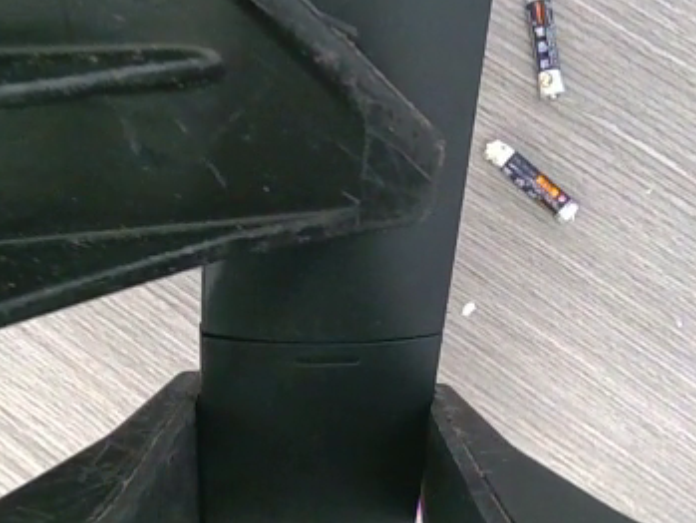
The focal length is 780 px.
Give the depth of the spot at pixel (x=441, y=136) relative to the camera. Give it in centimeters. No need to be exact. 11 cm or so.
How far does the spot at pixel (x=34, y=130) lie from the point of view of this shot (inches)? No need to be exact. Roughly 3 in.
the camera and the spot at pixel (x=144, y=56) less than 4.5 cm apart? no
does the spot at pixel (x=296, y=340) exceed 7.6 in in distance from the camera no
